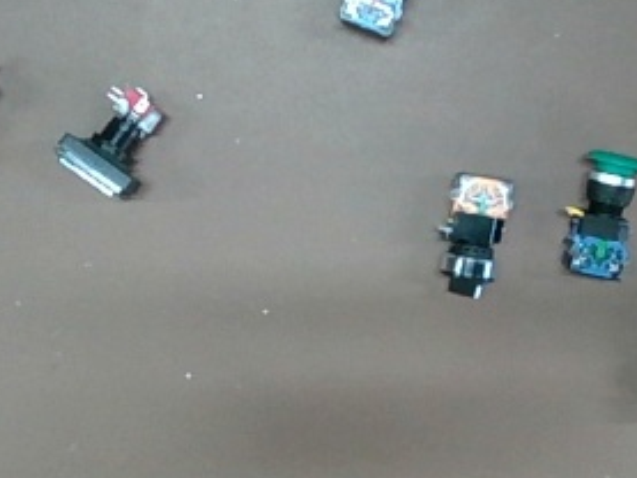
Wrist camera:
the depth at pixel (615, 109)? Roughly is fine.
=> Around 56 cm
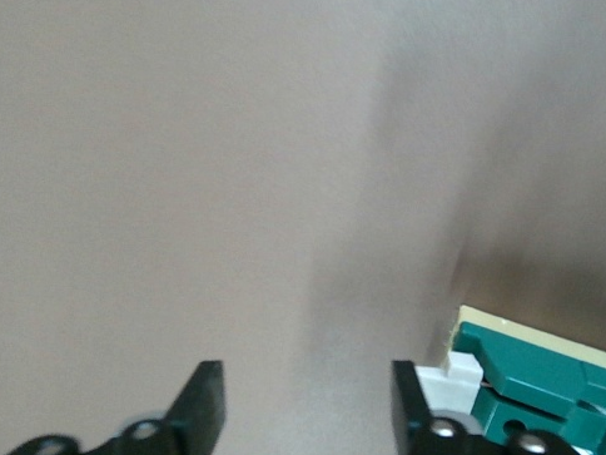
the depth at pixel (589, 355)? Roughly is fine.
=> Around 20 cm
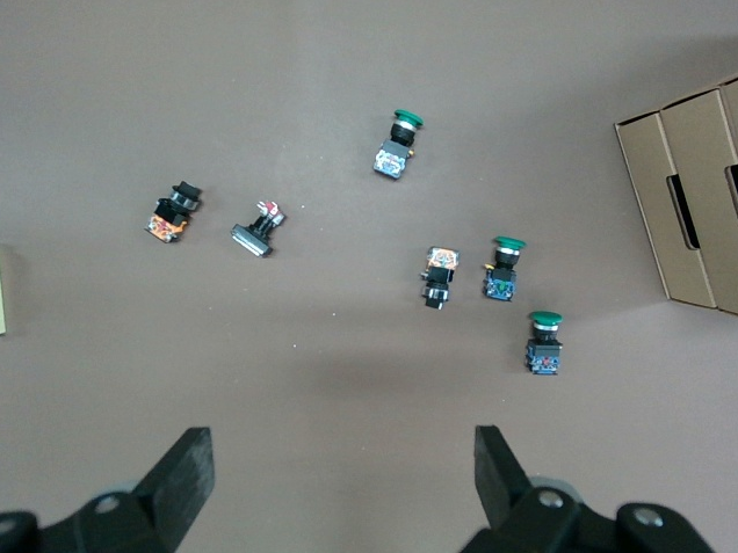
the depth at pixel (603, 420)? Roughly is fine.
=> Around 61 cm
